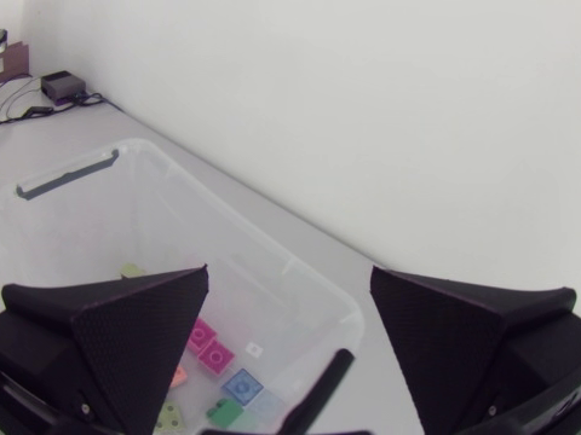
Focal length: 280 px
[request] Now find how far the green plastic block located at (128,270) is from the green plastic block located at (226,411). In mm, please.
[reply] 199
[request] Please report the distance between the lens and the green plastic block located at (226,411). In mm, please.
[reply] 202
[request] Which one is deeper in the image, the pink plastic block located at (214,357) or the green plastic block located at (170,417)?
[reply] pink plastic block
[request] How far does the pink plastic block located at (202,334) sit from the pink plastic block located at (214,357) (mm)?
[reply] 29
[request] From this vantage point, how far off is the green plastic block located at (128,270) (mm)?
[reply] 287
